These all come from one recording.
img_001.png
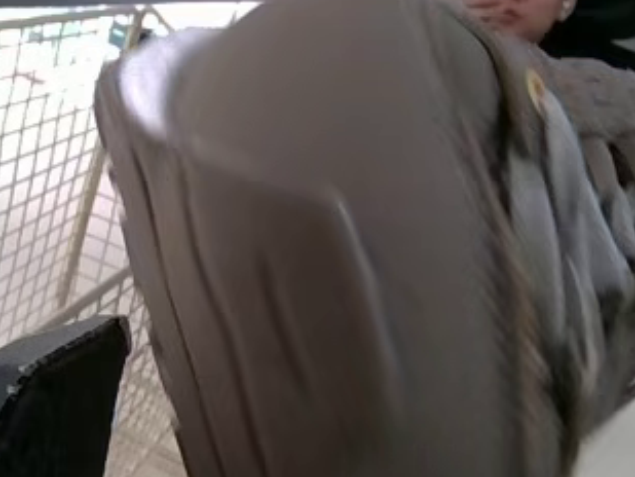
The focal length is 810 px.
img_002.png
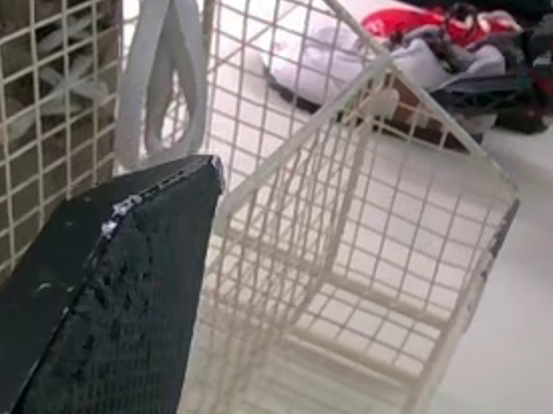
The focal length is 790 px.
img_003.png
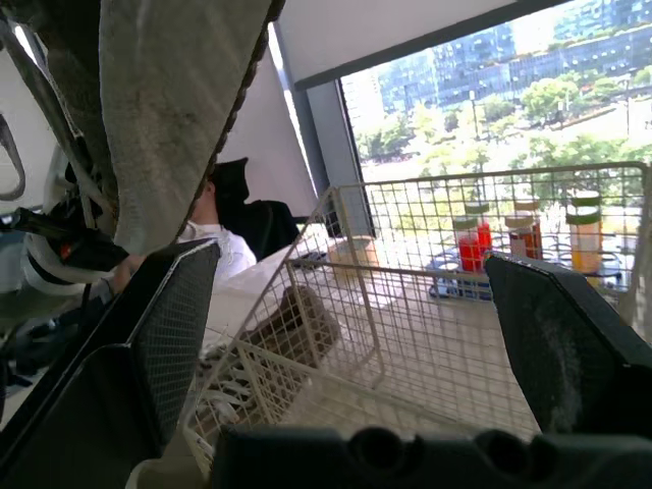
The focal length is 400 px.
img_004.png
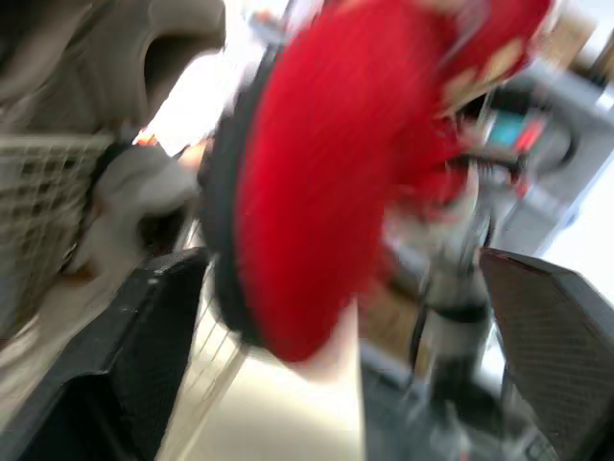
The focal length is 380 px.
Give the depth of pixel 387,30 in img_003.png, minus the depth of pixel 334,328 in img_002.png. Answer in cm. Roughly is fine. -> 57cm
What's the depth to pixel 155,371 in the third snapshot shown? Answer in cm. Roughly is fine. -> around 7cm
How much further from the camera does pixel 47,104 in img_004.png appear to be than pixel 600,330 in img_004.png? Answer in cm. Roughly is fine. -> around 14cm
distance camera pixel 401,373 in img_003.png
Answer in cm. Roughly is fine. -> around 45cm
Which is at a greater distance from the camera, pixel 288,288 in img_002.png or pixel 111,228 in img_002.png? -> pixel 288,288 in img_002.png
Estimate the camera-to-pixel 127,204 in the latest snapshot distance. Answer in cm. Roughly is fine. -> around 20cm
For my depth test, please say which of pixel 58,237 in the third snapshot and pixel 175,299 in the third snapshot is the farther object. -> pixel 58,237 in the third snapshot
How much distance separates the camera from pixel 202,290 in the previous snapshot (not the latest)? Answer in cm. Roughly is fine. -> around 9cm
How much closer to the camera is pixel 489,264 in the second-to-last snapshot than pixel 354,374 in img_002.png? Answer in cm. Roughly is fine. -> 26cm
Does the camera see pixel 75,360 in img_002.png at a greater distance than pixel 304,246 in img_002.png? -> no
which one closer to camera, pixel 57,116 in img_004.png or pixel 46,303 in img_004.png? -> pixel 57,116 in img_004.png
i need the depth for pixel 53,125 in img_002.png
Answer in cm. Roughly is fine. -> around 26cm
